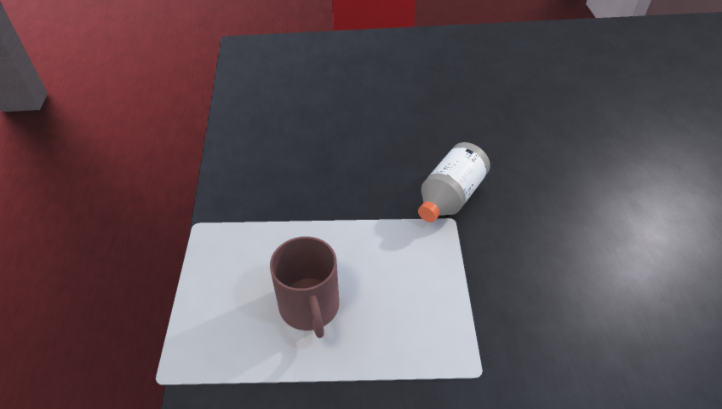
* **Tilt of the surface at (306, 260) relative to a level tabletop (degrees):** 90
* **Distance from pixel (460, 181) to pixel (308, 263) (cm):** 26.0
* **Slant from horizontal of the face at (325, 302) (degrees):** 90
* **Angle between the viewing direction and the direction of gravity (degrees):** 42
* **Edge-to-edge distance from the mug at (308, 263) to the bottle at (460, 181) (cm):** 16.9
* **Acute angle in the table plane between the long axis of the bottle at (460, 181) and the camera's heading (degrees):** 35
